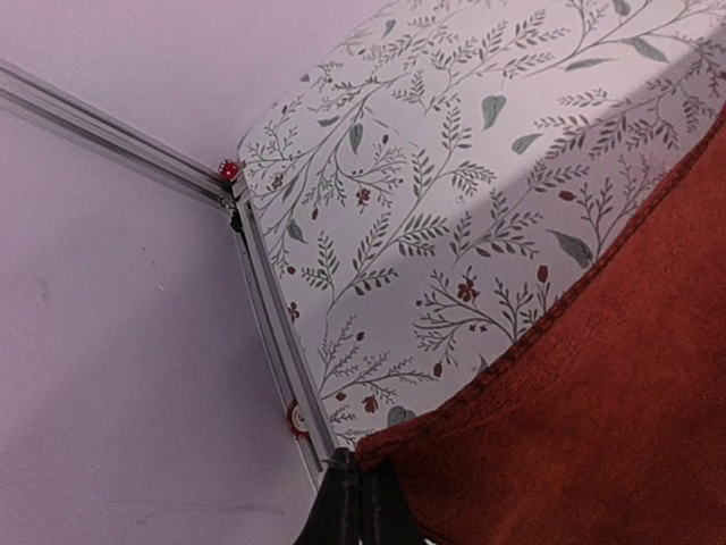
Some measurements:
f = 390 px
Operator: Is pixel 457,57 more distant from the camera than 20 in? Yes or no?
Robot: No.
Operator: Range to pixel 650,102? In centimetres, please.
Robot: 18.5 cm.
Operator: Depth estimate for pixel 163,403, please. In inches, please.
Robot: 9.6 in.
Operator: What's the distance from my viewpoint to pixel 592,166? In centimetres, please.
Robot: 20.1 cm.
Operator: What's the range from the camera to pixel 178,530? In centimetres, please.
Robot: 18.7 cm.
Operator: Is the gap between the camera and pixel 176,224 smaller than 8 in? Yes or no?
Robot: No.
